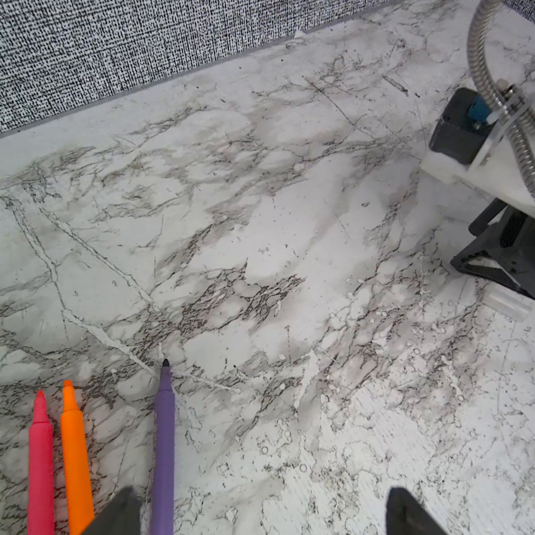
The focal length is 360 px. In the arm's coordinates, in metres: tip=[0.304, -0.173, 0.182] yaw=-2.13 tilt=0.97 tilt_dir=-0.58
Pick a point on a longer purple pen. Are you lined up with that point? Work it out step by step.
Longer purple pen: pixel (160, 527)
Spot straight below the gripper: (251, 508)
Gap right in the image ≈ -0.060 m
Gap up in the image ≈ -0.010 m
Image right, in the arm's axes = (cos(yaw), sin(yaw)) = (cos(-2.13), sin(-2.13)) = (-0.531, -0.848)
Image up, in the arm's axes = (-sin(yaw), cos(yaw)) = (0.848, -0.531)
Move = gap right × image right + gap up × image up = -0.060 × (-0.531, -0.848) + (-0.010) × (0.848, -0.531) = (0.023, 0.056) m
Goal = tip + move = (0.304, -0.173) + (0.023, 0.056) = (0.327, -0.117) m
Length of the move = √(0.023² + 0.056²) = 0.061 m
Lined up (within 0.02 m)? 0.061 ≥ 0.02, so no
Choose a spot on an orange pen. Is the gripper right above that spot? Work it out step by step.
Orange pen: pixel (72, 421)
Spot straight below the gripper: (251, 508)
Gap right in the image ≈ -0.130 m
Gap up in the image ≈ 0.052 m
Image right, in the arm's axes = (cos(yaw), sin(yaw)) = (cos(-2.13), sin(-2.13)) = (-0.531, -0.848)
Image up, in the arm's axes = (-sin(yaw), cos(yaw)) = (0.848, -0.531)
Move = gap right × image right + gap up × image up = -0.130 × (-0.531, -0.848) + 0.052 × (0.848, -0.531) = (0.113, 0.083) m
Goal = tip + move = (0.304, -0.173) + (0.113, 0.083) = (0.417, -0.090) m
Length of the move = √(0.113² + 0.083²) = 0.140 m
Lined up (within 0.02 m)? 0.140 ≥ 0.02, so no
